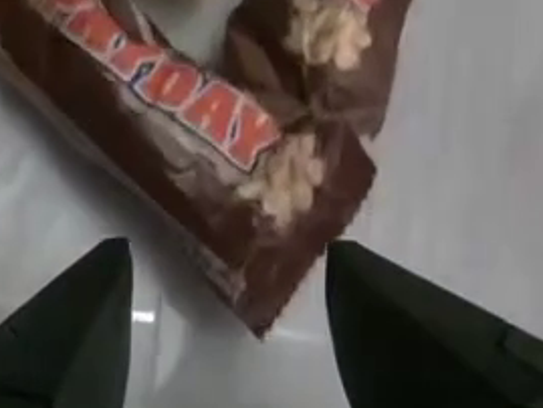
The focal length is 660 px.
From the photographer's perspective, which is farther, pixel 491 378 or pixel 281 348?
pixel 281 348

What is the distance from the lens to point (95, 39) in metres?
0.120

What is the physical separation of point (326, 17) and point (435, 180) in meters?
0.050

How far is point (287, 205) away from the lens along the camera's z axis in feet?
0.417

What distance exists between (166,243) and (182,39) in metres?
0.049

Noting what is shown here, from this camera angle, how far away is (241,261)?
0.404 feet

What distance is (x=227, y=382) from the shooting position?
13.6cm

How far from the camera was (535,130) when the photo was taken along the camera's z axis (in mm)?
183

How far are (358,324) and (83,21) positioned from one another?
0.075 metres

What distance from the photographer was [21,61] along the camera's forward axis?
122mm

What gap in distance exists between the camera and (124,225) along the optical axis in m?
0.136

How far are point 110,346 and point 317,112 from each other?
72 mm

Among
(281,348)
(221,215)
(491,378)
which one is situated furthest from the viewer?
(281,348)

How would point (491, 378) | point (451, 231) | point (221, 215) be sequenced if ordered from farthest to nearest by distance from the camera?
point (451, 231) → point (221, 215) → point (491, 378)

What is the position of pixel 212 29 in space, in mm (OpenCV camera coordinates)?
(-14, -42, 156)

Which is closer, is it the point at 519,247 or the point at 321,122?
the point at 321,122

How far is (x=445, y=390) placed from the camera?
76 millimetres

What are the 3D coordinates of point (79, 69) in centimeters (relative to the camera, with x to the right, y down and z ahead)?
(-3.6, -2.5, 11.9)

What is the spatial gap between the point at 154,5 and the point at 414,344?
10.5 centimetres

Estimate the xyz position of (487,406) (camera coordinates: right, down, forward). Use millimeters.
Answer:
(20, 19, 68)

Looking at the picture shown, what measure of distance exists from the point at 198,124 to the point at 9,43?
41 millimetres

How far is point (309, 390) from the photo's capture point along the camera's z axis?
14.2cm

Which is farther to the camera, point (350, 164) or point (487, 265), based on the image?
point (487, 265)
